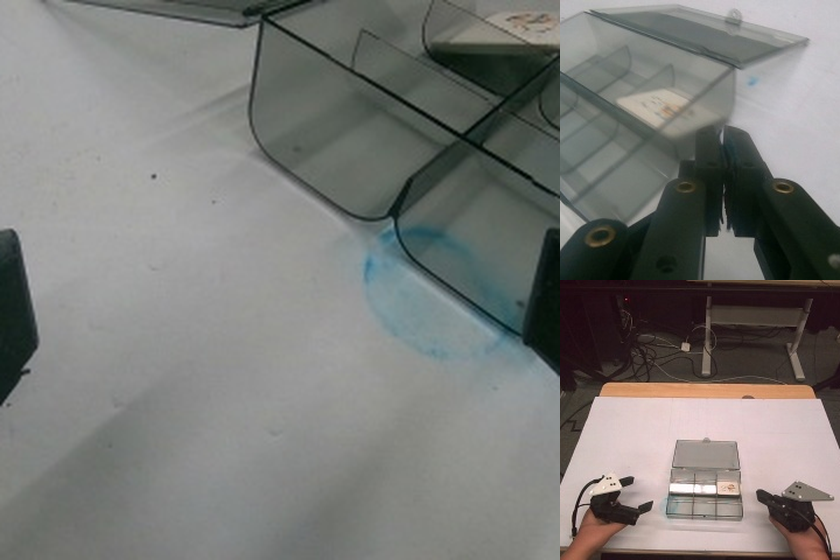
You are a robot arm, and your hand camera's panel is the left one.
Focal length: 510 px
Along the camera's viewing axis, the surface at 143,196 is 0.15 m out.
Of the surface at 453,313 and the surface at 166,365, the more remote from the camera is the surface at 453,313.
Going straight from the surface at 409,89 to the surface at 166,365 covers 0.17 m.
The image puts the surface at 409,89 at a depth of 0.22 m.
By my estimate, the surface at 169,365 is 0.12 m from the camera.
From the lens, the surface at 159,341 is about 0.13 m away.
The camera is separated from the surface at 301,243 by 0.16 m.
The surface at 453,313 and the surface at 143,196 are 0.10 m apart.
